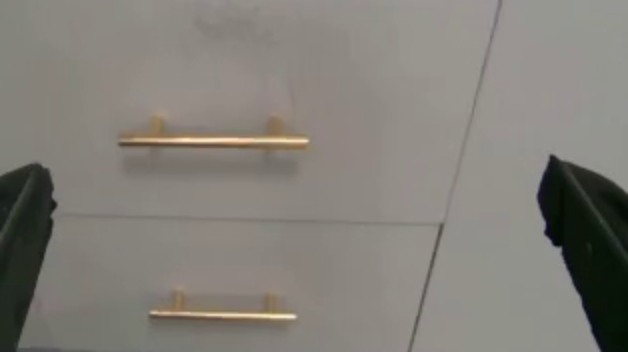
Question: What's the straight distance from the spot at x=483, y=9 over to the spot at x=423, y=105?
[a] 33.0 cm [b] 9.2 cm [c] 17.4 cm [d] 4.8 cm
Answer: b

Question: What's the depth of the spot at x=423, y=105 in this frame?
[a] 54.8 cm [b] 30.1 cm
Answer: a

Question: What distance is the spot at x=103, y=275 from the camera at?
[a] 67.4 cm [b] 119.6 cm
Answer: a

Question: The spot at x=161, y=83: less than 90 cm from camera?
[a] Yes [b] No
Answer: a

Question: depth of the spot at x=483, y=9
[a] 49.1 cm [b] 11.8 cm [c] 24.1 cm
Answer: a

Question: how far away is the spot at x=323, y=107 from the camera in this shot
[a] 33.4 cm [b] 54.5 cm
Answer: b

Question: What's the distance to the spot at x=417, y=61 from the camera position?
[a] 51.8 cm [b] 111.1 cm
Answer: a

